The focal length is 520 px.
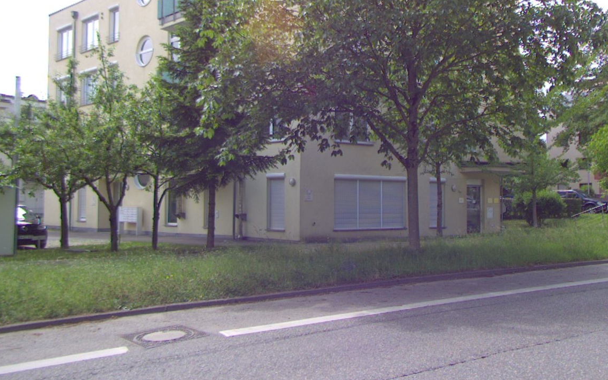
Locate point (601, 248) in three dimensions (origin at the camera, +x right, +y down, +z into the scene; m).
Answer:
(6.96, 1.31, 11.93)

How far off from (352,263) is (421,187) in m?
13.5

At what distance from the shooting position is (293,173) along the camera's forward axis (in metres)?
19.2

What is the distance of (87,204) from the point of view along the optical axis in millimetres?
28546

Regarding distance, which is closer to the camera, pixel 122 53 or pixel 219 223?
pixel 219 223

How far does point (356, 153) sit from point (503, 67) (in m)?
9.84

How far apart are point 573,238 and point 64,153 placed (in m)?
12.7

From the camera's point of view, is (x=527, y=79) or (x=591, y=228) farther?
(x=591, y=228)

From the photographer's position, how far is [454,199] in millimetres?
23172

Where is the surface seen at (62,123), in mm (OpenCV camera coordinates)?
(-6990, -1850, 15485)

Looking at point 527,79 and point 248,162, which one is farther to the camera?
point 248,162

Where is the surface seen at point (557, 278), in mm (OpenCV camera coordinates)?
(4326, 1457, 8755)

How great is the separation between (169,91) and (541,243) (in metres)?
10.1

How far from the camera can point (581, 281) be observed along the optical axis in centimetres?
848

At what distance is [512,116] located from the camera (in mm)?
11001

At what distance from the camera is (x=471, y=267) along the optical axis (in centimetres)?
996

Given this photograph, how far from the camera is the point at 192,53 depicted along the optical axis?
14419 millimetres

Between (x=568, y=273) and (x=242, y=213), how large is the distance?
1360 centimetres

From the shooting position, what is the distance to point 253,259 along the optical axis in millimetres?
10454

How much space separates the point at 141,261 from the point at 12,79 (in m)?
9.47

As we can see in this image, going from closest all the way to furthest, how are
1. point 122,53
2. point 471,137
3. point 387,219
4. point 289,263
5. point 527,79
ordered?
point 289,263 < point 527,79 < point 471,137 < point 387,219 < point 122,53

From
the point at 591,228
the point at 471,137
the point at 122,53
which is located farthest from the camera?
the point at 122,53

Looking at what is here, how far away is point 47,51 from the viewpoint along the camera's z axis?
31870 mm
